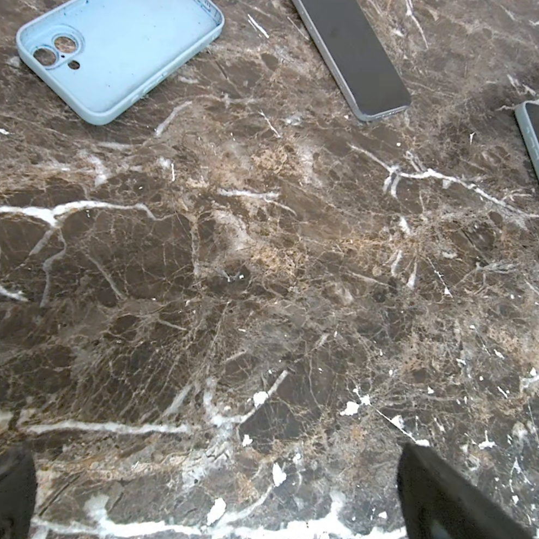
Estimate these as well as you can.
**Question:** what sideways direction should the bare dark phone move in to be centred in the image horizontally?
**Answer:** Left

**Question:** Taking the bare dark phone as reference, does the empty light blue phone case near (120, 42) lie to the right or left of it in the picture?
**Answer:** Left

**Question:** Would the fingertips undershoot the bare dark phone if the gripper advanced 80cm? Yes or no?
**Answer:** No

